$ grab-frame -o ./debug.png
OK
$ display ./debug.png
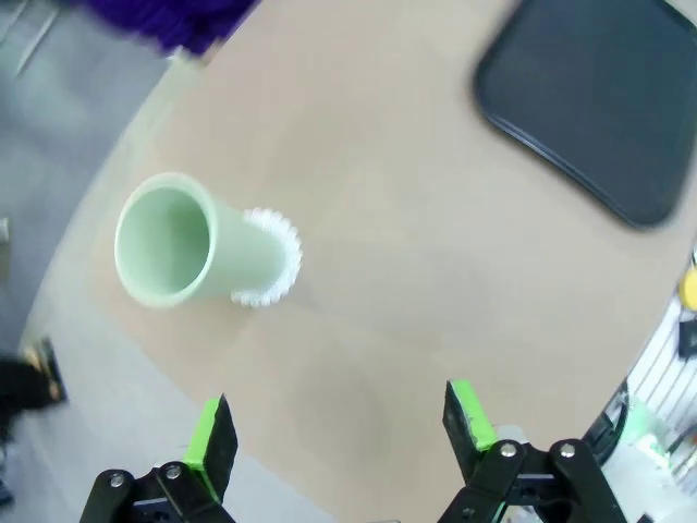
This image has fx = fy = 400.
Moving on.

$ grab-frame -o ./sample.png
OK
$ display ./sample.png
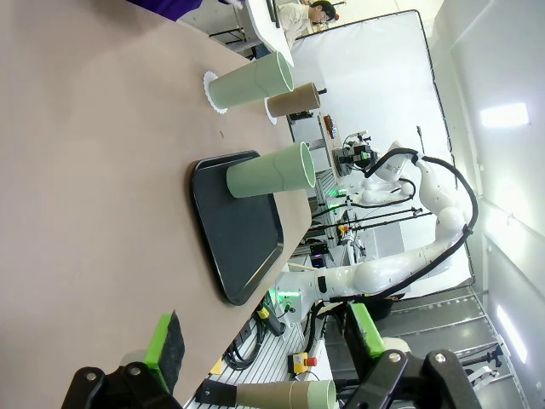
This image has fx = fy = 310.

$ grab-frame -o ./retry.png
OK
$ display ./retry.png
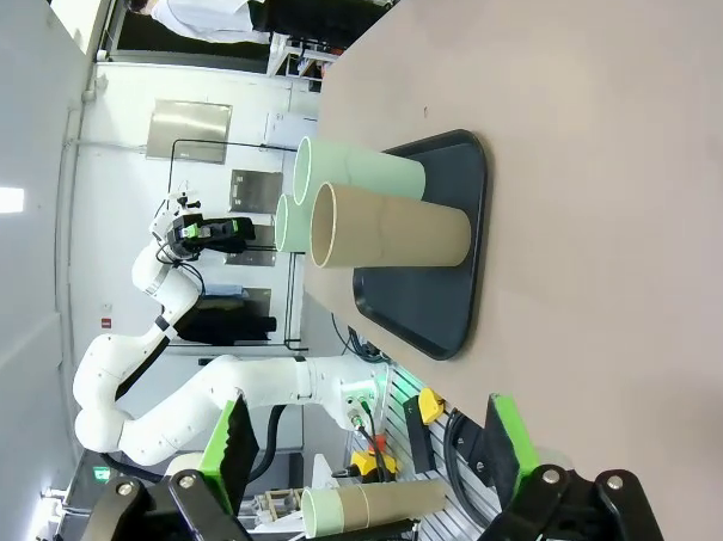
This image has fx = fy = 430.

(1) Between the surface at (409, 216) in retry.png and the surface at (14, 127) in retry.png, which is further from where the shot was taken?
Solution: the surface at (14, 127) in retry.png
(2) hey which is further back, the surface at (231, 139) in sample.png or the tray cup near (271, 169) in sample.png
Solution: the surface at (231, 139) in sample.png
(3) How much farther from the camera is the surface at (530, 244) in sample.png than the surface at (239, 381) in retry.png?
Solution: 1.525m
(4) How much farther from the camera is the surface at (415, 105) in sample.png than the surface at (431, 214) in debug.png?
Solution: 2.730m
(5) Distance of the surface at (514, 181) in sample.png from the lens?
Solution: 2.551m
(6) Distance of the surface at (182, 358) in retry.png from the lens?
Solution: 4.108m
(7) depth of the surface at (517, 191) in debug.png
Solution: 0.356m
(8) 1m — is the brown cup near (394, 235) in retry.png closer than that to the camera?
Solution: yes
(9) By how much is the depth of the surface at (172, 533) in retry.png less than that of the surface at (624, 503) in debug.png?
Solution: 0.229m
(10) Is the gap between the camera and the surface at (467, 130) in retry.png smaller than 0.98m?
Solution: yes
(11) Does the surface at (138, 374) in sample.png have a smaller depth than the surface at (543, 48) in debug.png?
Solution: yes
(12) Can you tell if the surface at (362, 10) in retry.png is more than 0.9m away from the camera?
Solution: yes
